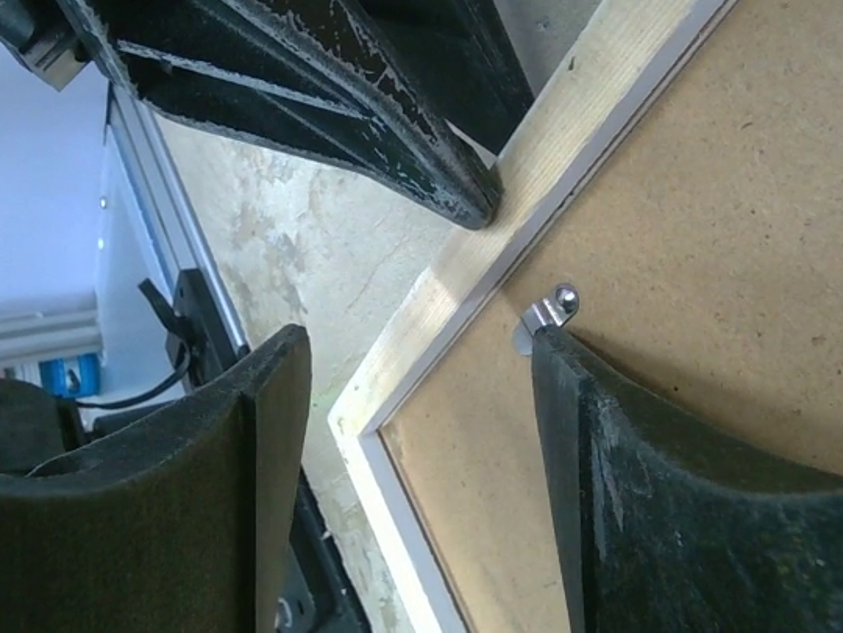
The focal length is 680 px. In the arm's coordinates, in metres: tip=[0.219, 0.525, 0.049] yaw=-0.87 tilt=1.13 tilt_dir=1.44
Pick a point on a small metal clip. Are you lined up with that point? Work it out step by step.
Small metal clip: pixel (551, 311)
Where the gripper would land if it went straight down: (508, 322)
Gap right in the picture ≈ 0.014 m
Gap up in the picture ≈ 0.006 m
Picture right, in the arm's axes = (cos(yaw), sin(yaw)) = (cos(-0.87), sin(-0.87)) = (0.645, -0.764)
Picture up, in the arm's axes = (-sin(yaw), cos(yaw)) = (0.764, 0.645)
Move = gap right × picture right + gap up × picture up = 0.014 × (0.645, -0.764) + 0.006 × (0.764, 0.645) = (0.014, -0.007) m
New position = tip + move = (0.219, 0.525) + (0.014, -0.007) = (0.233, 0.518) m
Length of the move = √(0.014² + (-0.007)²) = 0.016 m
Lined up (within 0.02 m)? 0.016 < 0.02, so yes
